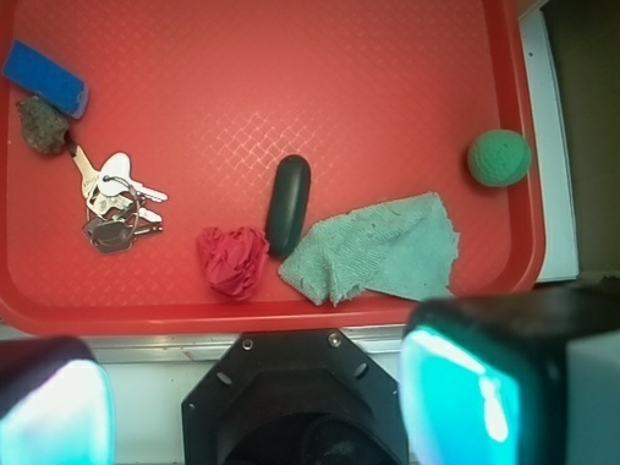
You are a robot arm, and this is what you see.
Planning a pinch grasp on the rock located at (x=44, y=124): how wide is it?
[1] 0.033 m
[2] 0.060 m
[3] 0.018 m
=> [1] 0.033 m
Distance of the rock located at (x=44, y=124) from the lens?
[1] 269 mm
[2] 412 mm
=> [1] 269 mm
